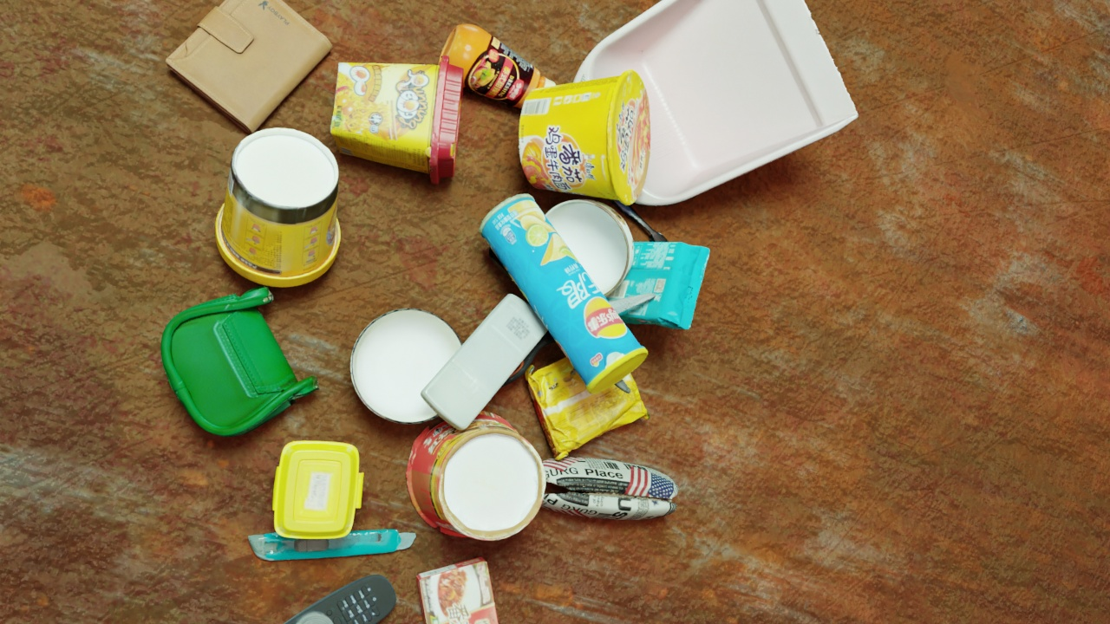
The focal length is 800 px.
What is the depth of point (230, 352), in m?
0.738
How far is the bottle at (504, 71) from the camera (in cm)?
89.1
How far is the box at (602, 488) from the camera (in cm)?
88.8
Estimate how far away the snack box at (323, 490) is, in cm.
78.1
